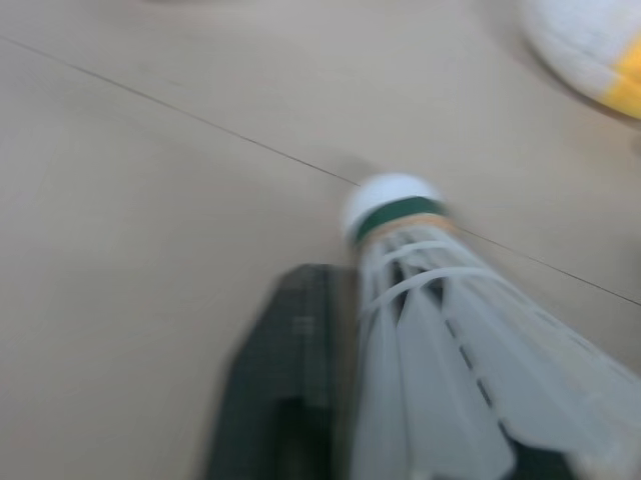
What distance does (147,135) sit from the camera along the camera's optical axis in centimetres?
11.8

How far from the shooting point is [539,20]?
137mm

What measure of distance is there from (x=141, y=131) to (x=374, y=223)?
0.251ft

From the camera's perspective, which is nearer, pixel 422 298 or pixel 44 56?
pixel 422 298

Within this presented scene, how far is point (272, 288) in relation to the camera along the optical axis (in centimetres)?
9.5

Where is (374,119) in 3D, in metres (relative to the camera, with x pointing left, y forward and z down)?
(-0.018, 0.133, -0.041)

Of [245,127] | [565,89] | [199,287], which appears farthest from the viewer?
[565,89]

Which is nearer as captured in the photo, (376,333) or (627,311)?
(376,333)

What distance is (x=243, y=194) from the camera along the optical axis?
0.363 feet

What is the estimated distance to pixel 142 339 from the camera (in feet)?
0.28

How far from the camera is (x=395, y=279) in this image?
7.9 cm

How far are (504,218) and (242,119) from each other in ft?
0.28

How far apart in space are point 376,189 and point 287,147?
0.112 ft

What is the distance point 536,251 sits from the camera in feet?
0.37

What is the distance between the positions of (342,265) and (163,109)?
0.08 m

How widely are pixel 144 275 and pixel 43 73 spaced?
3.33 inches

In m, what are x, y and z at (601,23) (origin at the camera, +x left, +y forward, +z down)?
(-0.090, 0.125, -0.070)

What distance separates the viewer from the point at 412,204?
0.318 feet

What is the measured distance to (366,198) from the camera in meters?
0.10

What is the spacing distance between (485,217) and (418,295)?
0.178ft

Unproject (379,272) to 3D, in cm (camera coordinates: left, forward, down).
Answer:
(-1.2, 8.4, 0.7)

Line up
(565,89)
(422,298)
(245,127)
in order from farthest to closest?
(565,89), (245,127), (422,298)

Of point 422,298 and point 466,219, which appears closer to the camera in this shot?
point 422,298
